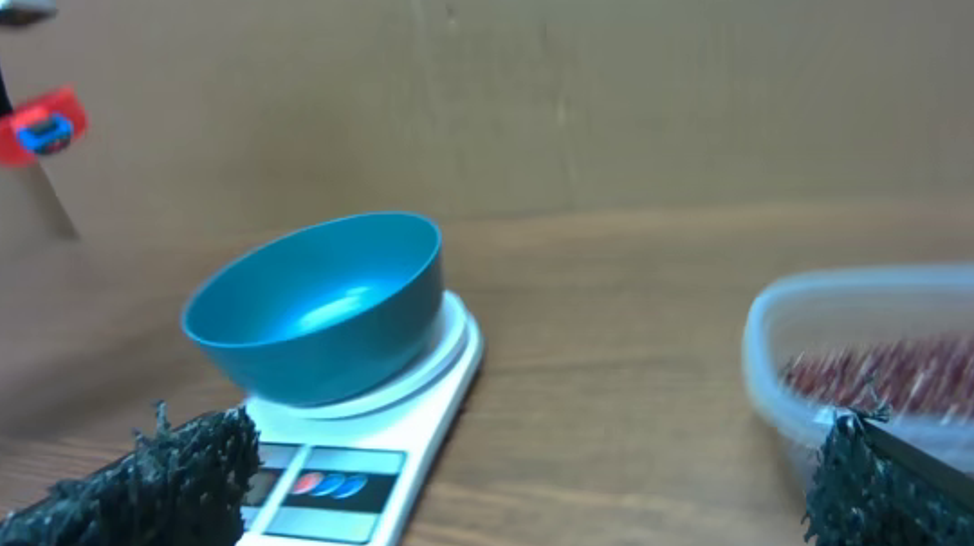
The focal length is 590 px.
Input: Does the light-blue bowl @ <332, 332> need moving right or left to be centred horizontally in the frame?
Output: right
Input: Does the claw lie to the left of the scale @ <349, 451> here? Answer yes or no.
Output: No
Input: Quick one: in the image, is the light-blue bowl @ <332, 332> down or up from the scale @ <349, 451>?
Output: up
